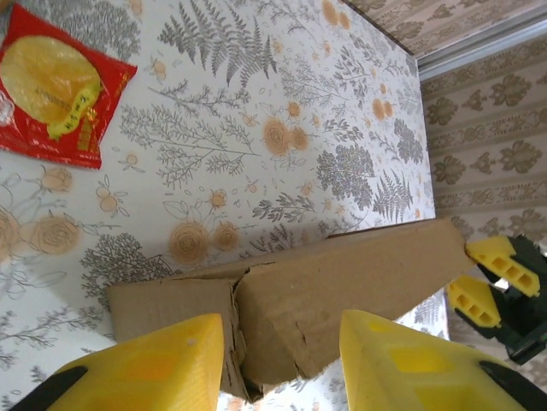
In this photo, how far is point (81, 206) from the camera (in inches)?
9.77

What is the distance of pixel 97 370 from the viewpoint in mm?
63

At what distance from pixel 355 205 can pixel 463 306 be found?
21.9 cm

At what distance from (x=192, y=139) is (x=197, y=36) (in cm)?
11.2

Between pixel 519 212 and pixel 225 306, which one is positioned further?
pixel 519 212

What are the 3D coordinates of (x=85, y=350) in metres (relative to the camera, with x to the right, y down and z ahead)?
(-0.138, 0.104, 0.238)

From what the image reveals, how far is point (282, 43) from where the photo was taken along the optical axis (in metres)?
0.436

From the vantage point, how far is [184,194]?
0.309 metres

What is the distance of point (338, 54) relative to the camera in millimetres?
529

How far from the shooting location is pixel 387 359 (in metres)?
0.066

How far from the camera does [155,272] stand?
28.1cm

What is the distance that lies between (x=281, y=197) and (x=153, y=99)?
0.579ft

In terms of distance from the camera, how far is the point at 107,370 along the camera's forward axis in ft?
0.207

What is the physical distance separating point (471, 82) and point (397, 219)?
0.396 m

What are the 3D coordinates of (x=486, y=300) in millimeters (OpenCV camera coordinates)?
(204, 92, 320)

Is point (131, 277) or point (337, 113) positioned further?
point (337, 113)

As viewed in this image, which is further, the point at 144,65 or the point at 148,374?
the point at 144,65

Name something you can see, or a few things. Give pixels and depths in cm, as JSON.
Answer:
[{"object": "red snack packet", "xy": [60, 81], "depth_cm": 23.3}]
